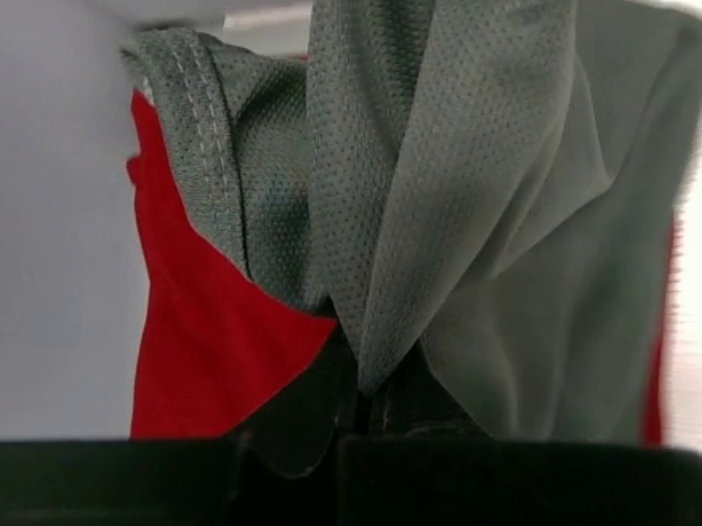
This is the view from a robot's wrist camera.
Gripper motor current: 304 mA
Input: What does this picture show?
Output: A dark gripper is pinching a piece of grey mesh-textured fabric, with red fabric lying beneath it on a pale surface.
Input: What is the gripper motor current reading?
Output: The gripper motor current is 304 mA.
Input: In the actual world, the grey t-shirt @ [447, 162] is how far from the red t-shirt @ [207, 339], in centimetres? Roughly is fine. Don't use digits.
Output: twenty-one centimetres
Input: Which is the closer of the two, the point at [42, 48] or the point at [669, 206]?
Output: the point at [669, 206]
Input: How far would I have to move to get from the point at [42, 48] to the point at [125, 201] in a straight line, in centimetres? Roughly is fine. Don't use digits.
Output: ten centimetres
Input: What's the depth to the grey t-shirt @ [447, 162], in centimetres? Roughly is fine. Don't use digits.
Output: eleven centimetres
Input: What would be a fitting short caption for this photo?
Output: Gripper holding grey fabric
